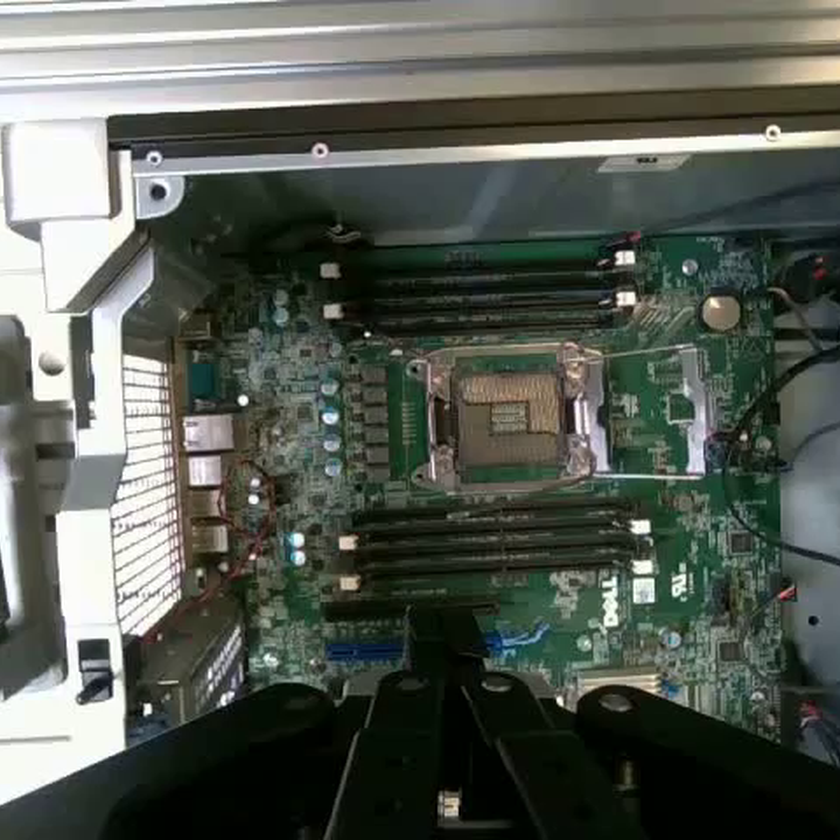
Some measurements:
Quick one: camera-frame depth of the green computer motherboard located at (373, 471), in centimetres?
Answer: 35.5 centimeters
